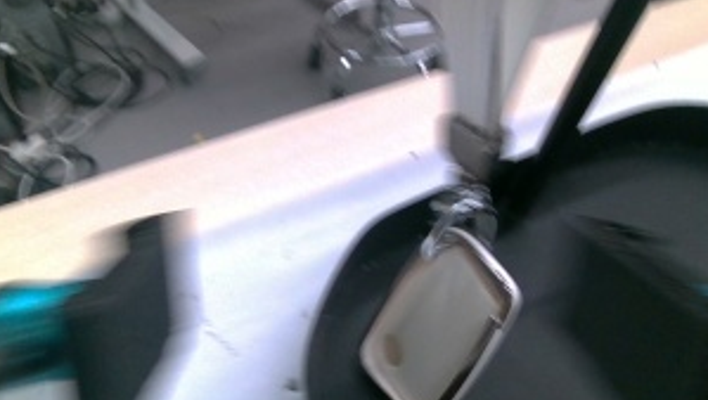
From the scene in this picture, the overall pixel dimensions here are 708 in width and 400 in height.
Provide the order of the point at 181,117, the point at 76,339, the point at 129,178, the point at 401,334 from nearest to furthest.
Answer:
the point at 76,339
the point at 401,334
the point at 129,178
the point at 181,117

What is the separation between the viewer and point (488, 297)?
16.8 cm

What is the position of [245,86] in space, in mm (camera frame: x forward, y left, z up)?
(1428, 305, 316)

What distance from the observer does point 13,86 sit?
127.1 cm

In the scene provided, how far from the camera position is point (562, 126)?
221 mm

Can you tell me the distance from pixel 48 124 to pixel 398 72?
0.916 meters

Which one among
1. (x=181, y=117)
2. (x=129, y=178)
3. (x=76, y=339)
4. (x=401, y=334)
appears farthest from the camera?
(x=181, y=117)

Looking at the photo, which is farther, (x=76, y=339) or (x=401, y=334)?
(x=401, y=334)

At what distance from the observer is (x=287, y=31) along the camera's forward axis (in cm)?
162.8

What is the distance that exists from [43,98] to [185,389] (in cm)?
141.0

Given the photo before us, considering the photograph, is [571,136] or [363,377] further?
[571,136]

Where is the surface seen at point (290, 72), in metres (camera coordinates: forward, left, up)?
(1.483, 0.186, 0.366)

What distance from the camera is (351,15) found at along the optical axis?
5.197ft

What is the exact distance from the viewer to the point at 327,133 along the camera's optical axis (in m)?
0.334

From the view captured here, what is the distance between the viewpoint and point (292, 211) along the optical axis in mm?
262

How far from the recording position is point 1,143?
3.909ft

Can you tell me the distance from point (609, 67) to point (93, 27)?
1733 millimetres

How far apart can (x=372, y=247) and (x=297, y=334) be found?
0.050 meters

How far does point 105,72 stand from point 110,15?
326 mm

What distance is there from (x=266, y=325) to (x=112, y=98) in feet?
4.381

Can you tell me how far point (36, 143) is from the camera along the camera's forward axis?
120.4cm

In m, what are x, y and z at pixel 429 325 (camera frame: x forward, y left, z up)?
(0.180, -0.026, -0.044)

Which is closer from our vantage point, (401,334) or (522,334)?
(401,334)
